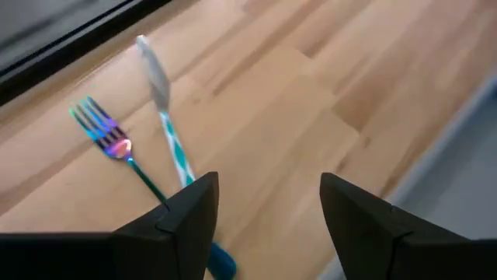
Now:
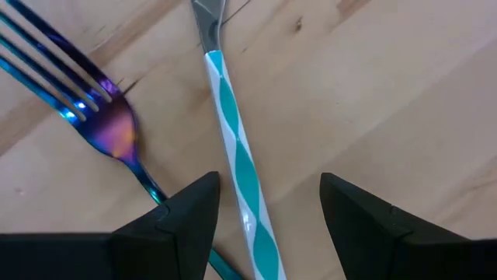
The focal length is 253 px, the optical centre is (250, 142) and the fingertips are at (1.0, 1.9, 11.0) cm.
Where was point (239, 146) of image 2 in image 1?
[177, 146]
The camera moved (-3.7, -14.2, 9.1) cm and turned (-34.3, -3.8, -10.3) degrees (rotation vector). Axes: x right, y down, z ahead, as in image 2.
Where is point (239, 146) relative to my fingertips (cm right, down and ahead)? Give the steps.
In image 1: (177, 146)
Lens distortion: small
Without the rotation = (177, 146) rotated by (34.3, 3.8, 10.3) degrees = (198, -38)
Shift in y = -38 − 146 = -184 px
Pixels from centre = -38 − 142 = -180 px
Depth = (focal length × move down − pixels from centre × move ahead) ÷ shift = (253 × (-14.2) − (-180) × 9.1) ÷ (-184) = (-3592.6 − (-1638)) ÷ (-184) = -1954.6 ÷ (-184) = 10.6 cm
Right of the camera = (x − centre x) × depth ÷ focal length = (239 − 250) × 10.6 ÷ 253 = -0.5 cm
Down from the camera = (y − centre y) × depth ÷ focal length = (146 − 142) × 10.6 ÷ 253 = 0.2 cm
Offset = (right, down, depth) − fingertips = (-0.5, 0.2, 10.6) − (1.0, 1.9, 11.0) = (-1.5, -1.7, -0.4) cm
Would the fingertips close on that exact spot? maybe
